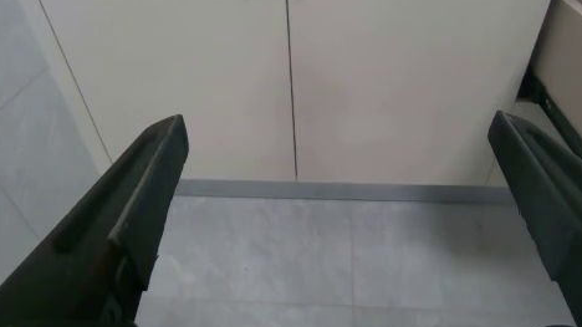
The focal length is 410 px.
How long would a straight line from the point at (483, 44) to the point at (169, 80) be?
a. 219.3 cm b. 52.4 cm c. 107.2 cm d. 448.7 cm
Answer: b.
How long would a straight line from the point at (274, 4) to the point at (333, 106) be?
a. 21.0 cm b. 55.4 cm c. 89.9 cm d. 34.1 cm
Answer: a.
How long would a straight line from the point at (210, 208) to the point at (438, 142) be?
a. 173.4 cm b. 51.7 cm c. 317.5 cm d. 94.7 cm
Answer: b.
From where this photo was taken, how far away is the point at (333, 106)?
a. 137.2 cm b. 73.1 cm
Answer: b.
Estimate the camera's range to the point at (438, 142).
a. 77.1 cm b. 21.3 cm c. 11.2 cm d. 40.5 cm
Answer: a.
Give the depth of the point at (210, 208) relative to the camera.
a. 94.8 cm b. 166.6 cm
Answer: a.
